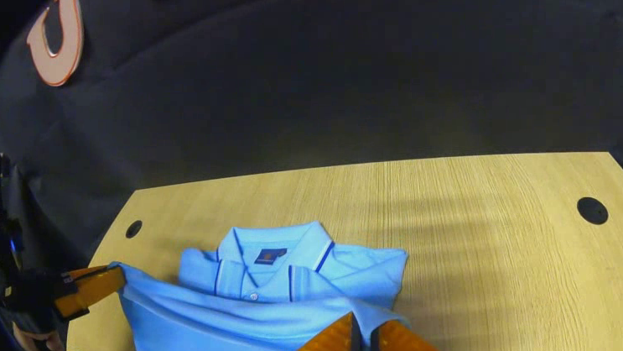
distance from camera to the spot at pixel (x=425, y=295) (mm)? Just the number. 223
What distance separates the spot at pixel (x=238, y=191) from the camera (mm)? Just the number. 469
Give the depth of the spot at pixel (x=491, y=214) relative to the camera. Give it in mm. Just the number. 271
I want the depth gap: how far behind the spot at pixel (x=159, y=53) is the spot at pixel (x=423, y=161) (mm)? Just the number. 117
